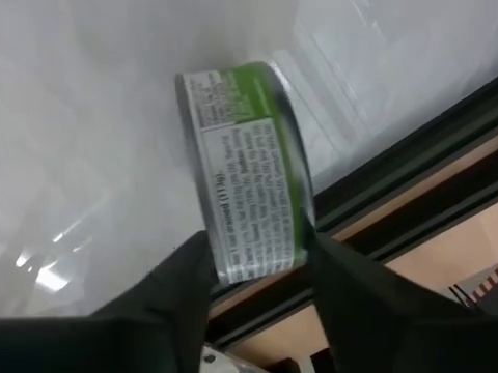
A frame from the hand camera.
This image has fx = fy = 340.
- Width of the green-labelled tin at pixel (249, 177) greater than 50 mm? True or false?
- False.
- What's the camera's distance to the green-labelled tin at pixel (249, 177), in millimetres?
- 99 mm.
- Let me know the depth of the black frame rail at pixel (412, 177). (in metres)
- 0.190 m.
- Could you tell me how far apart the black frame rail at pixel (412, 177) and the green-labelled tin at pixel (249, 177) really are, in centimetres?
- 13.5 cm.
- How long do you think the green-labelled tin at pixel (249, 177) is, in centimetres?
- 6.8 cm.
